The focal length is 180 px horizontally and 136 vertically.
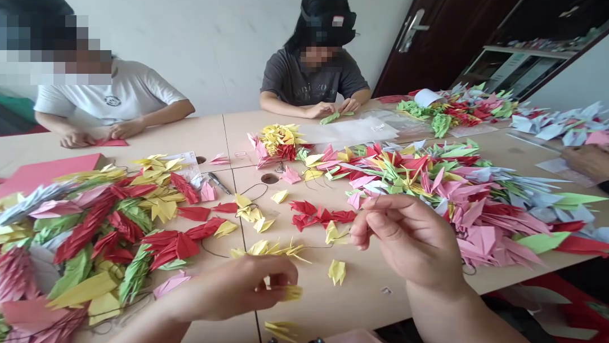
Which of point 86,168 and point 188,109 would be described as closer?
point 86,168

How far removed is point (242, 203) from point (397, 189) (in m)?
0.378

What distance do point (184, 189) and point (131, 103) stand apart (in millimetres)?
683

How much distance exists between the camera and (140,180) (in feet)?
1.394

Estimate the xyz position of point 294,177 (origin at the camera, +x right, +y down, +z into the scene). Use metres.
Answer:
(-0.030, 0.025, 0.496)

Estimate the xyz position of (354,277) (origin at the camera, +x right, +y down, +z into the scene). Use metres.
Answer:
(0.089, 0.255, 0.316)

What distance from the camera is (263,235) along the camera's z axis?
359 mm

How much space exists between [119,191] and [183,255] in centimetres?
25.6

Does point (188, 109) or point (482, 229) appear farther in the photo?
point (188, 109)

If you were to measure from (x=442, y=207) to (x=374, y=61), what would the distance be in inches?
93.33

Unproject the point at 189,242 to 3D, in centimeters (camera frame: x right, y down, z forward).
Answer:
(-22.1, 17.8, 30.3)

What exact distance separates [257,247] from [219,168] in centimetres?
33.8

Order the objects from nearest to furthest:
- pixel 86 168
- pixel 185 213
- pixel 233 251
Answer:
1. pixel 233 251
2. pixel 185 213
3. pixel 86 168

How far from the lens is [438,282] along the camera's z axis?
0.481 ft

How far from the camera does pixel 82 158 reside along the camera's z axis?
20.51 inches

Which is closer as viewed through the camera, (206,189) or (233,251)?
(233,251)

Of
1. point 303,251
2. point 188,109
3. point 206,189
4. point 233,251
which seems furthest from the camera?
point 188,109

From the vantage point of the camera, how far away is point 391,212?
17.3 cm

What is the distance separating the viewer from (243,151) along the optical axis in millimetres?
605

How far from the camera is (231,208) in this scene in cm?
40.0

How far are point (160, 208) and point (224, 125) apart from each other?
1.766 feet

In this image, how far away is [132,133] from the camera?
65.5 cm

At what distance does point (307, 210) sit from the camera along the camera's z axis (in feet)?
1.314
